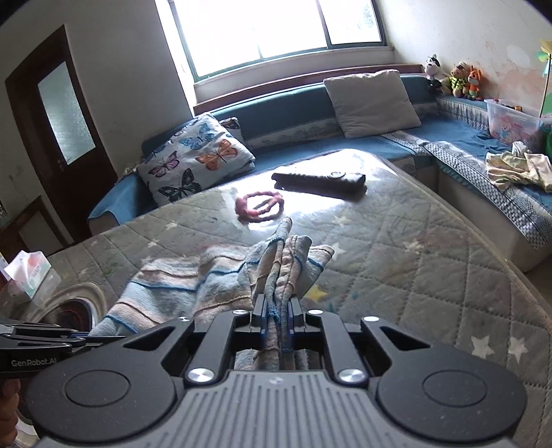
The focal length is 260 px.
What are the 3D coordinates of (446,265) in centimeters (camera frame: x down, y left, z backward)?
(2.6, -16.4, -20.6)

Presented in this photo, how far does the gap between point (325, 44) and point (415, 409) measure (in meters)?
2.84

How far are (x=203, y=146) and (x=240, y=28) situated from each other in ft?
5.13

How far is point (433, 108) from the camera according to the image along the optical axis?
5.075ft

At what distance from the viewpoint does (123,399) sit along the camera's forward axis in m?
0.04

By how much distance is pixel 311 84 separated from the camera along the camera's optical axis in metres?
1.73

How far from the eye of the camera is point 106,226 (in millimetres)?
1121

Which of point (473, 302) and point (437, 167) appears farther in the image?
point (437, 167)

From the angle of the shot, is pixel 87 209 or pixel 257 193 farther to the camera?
pixel 87 209

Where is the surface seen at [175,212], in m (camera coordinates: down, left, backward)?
(-0.050, 0.193, -0.462)

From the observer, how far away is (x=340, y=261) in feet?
0.83

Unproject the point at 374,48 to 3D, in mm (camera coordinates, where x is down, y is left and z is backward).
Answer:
(-1960, -1013, -1946)

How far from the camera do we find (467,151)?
1003 millimetres

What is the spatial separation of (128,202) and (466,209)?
5.914 feet

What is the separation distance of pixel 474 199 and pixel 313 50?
209.9cm

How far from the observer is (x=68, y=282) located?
369 millimetres

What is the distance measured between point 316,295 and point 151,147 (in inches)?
70.90

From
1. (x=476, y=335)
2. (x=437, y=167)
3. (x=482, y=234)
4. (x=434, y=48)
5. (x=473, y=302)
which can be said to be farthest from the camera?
(x=434, y=48)

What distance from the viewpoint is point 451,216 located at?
0.843ft

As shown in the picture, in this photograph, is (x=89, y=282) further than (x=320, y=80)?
No

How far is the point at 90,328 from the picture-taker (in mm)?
263

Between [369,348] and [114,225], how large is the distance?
4.495ft

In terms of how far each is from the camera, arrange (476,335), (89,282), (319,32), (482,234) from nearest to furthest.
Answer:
(476,335), (482,234), (89,282), (319,32)
